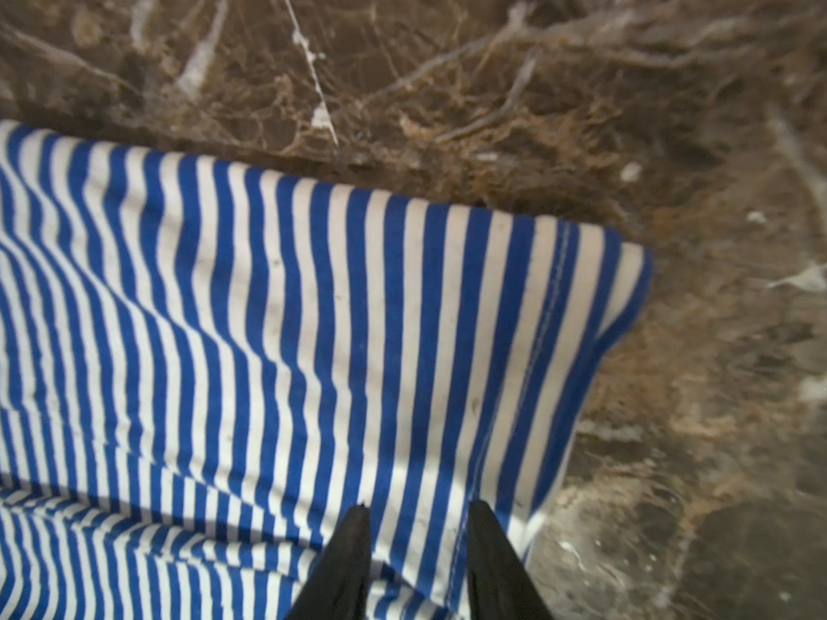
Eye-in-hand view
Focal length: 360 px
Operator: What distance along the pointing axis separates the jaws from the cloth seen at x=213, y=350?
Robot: Something like 31 mm.
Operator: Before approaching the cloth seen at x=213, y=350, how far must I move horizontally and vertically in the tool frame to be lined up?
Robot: Go 63 mm left and 31 mm up.
